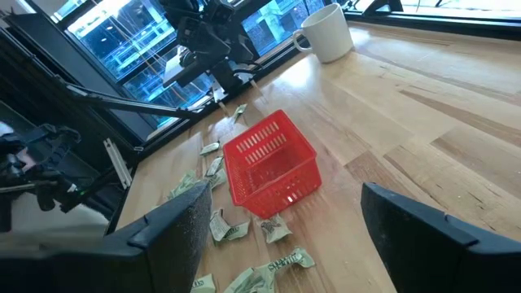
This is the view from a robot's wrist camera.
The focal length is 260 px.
Prompt: camera view, up or down, to get the fingers pointed at the pale green-and-white wrapper located at (254, 281)
Response: Down

Prompt: Is the pale green-and-white wrapper located at (254, 281) positioned to the left or right of the gripper in this frame?
Response: Left

Prompt: Ignoring left-right and up-down, how far ahead of the fingers along the gripper's pointing direction is the pale green-and-white wrapper located at (254, 281) in mm?
Response: Roughly 120 mm

